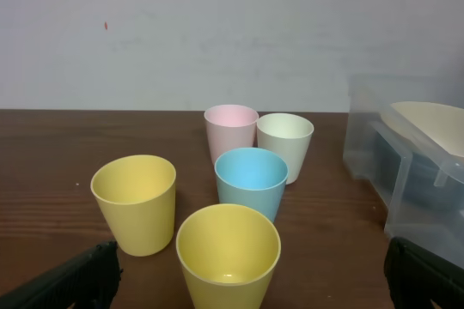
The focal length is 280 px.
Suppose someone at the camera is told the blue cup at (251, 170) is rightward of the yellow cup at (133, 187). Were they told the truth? Yes
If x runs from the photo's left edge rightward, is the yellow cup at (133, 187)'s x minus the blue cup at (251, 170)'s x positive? No
